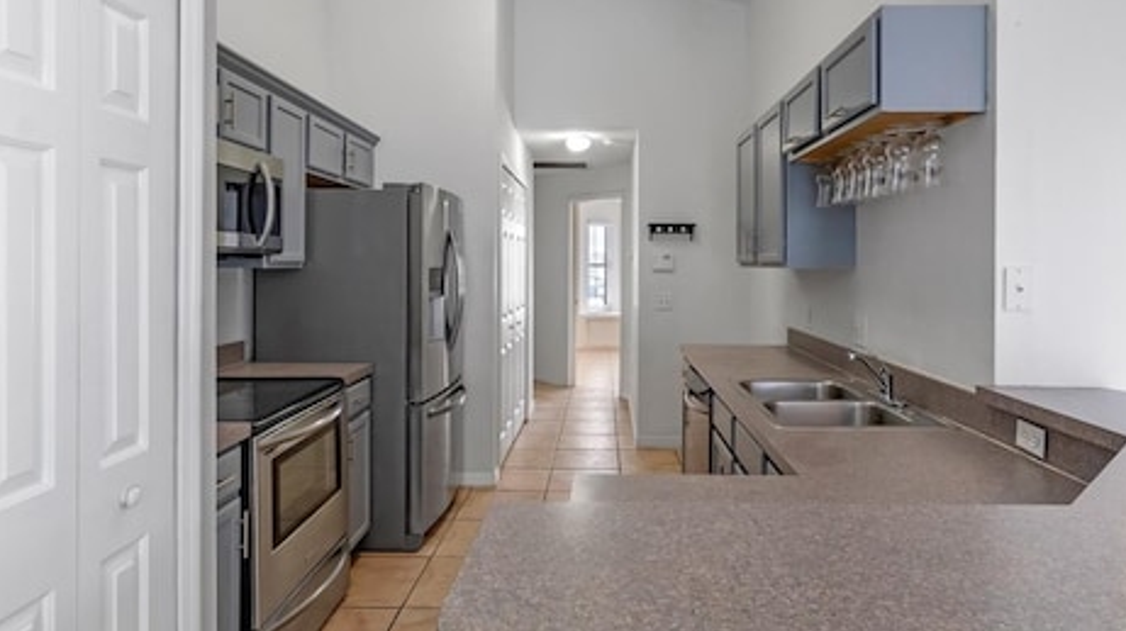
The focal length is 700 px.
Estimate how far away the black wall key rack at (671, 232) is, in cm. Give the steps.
Edge pixels: (647, 230), (696, 231)
Actual span ~ 37.0 cm
Apparent span = sqrt((696 - 647)**2 + (231 - 230)**2) = 49 px
Depth = focal length * actual span / apparent span = 700 * 37.0 / 49 = 528.6 cm
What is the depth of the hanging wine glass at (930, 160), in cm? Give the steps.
Edge pixels: (931, 126), (930, 186)
Actual span ~ 19.3 cm
Apparent span = sqrt((931 - 930)**2 + (186 - 126)**2) = 60 px
Depth = focal length * actual span / apparent span = 700 * 19.3 / 60 = 225.2 cm
